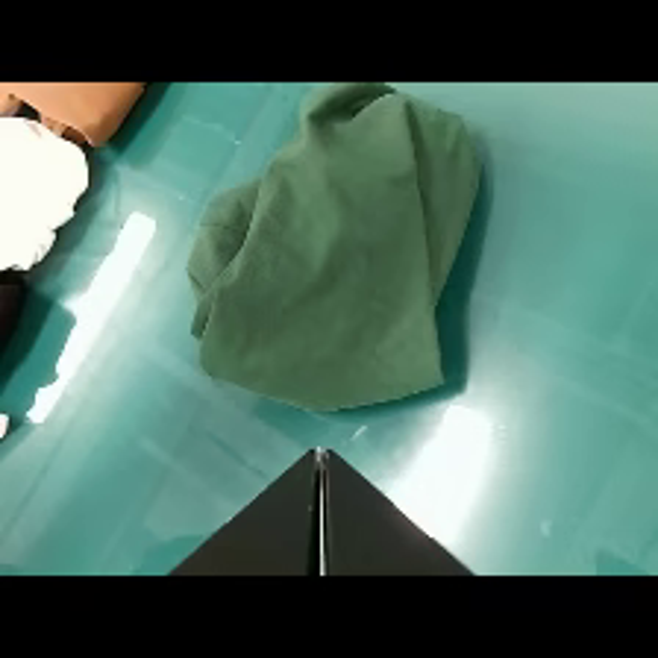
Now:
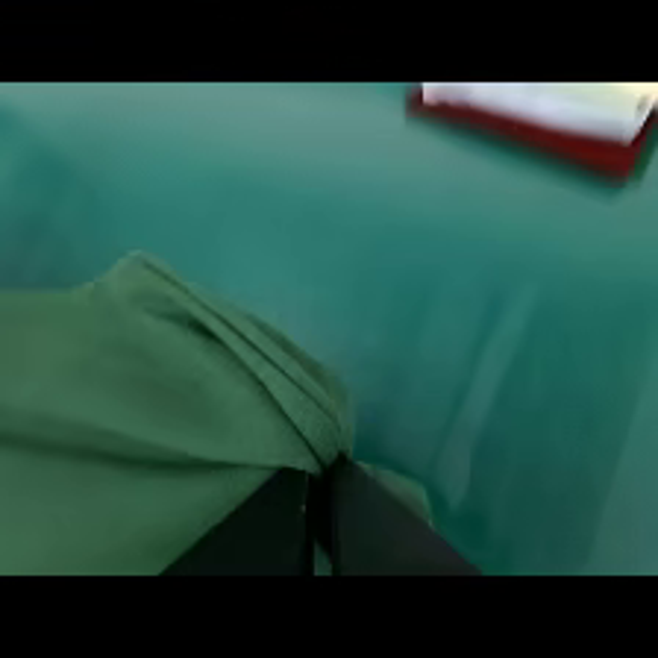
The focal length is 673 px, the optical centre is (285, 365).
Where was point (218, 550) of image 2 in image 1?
on the gripper
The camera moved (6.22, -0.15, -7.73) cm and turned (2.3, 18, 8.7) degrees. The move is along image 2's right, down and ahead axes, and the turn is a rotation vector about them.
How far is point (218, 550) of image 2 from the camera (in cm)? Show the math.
In image 1: it moves with the camera, so can't triangulate
Depth by eye ≈ 13.6 cm
